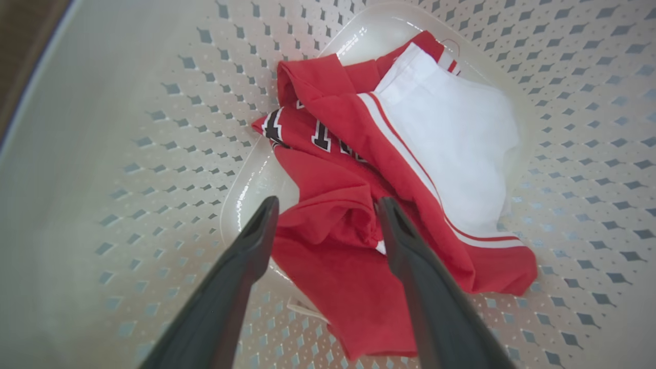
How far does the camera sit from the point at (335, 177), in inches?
5.5 in

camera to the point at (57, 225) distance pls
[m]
0.073 m

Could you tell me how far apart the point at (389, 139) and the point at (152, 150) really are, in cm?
12.0 cm

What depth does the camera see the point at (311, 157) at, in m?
0.149 m

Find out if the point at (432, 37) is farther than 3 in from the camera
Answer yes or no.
Yes

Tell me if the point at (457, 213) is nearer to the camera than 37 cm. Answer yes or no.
Yes

